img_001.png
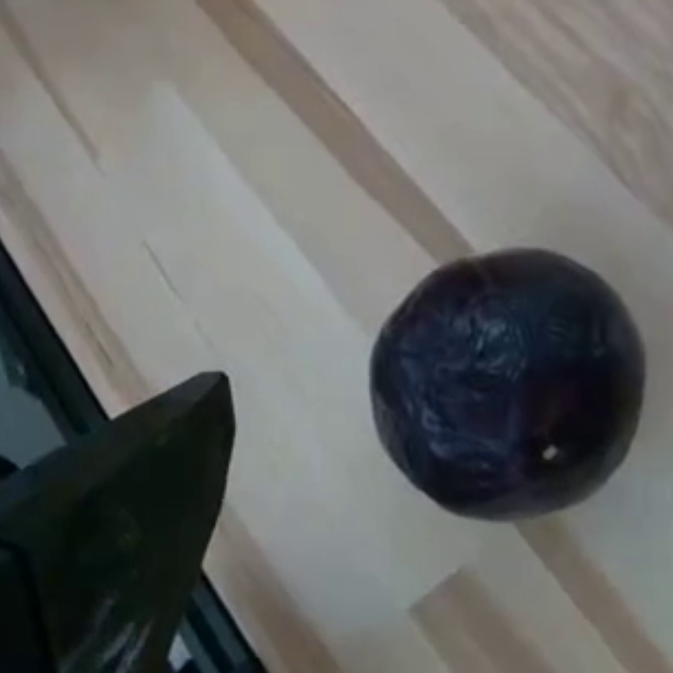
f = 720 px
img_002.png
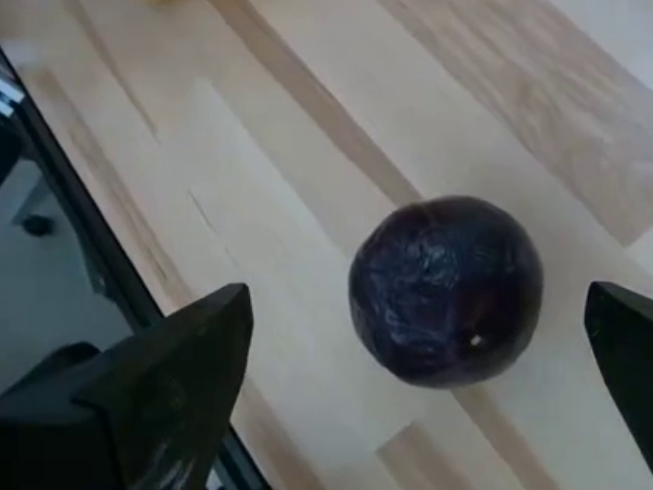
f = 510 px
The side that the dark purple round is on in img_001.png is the right.
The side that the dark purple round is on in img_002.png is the right.
